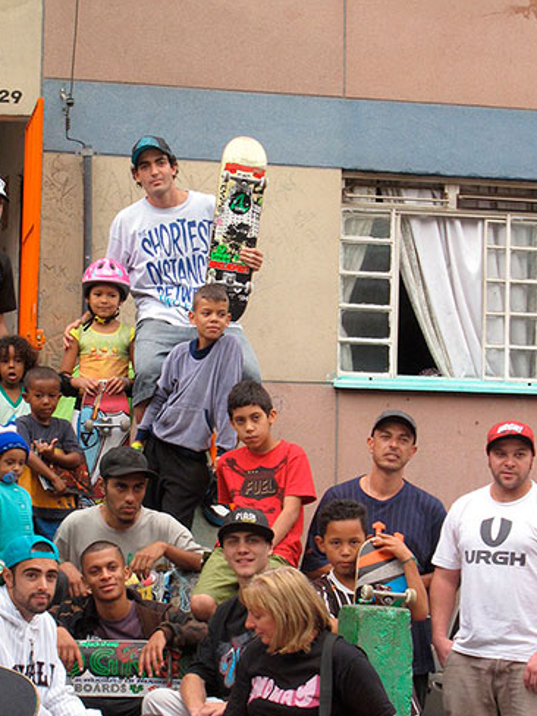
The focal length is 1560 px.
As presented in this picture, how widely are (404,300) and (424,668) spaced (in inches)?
203

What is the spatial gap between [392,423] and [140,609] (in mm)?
1589

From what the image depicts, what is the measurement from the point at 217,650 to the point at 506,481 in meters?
1.60

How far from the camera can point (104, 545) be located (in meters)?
7.36

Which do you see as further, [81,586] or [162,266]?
[162,266]

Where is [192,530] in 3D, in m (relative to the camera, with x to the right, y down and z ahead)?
(-0.44, 1.01, 9.05)

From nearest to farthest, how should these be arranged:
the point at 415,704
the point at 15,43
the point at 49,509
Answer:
1. the point at 415,704
2. the point at 49,509
3. the point at 15,43

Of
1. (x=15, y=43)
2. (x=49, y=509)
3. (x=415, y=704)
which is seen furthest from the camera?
(x=15, y=43)

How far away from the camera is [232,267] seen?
32.0 feet

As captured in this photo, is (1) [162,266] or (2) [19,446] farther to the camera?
(1) [162,266]

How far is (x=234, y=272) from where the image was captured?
9787mm

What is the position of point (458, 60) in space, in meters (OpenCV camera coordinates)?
(1.48, -2.32, 12.33)

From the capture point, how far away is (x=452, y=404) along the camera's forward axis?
12028 mm

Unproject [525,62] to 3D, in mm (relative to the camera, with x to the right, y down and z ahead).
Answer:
(2025, -2326, 12450)

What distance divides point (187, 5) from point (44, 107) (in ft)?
4.48

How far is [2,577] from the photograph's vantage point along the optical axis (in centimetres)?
723

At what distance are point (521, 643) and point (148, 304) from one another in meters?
3.57

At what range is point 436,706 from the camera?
8028mm

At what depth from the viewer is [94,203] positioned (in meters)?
11.5

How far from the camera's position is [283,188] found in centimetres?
1190

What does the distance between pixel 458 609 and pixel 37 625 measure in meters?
2.33

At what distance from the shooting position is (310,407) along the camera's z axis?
1174cm

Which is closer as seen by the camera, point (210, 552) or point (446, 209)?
point (210, 552)
